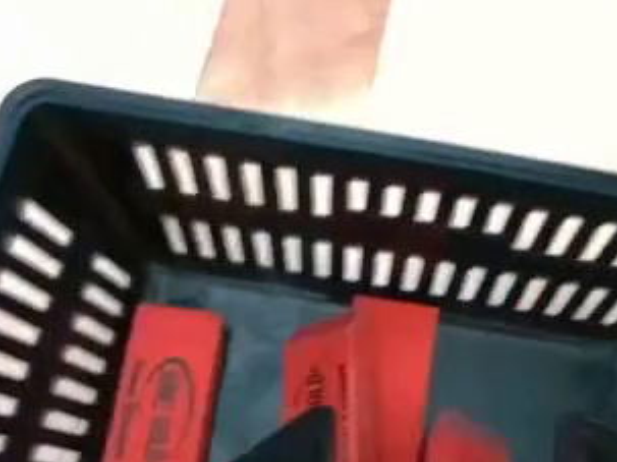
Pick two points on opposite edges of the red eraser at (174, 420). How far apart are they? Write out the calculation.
Real size ~ 2.2 cm
Edges: (115, 408), (211, 428)
Size in the image = sqrt((211 - 115)**2 + (428 - 408)**2) = 98 px
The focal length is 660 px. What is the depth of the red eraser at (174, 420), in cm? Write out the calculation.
Depth = focal length * real size / size in the image = 660 * 2.2 / 98 = 14.8 cm
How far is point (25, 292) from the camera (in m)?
0.154
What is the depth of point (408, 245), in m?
0.142
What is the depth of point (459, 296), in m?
0.159
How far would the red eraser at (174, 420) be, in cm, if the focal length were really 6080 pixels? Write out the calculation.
Depth = focal length * real size / size in the image = 6080 * 2.2 / 98 = 136.5 cm
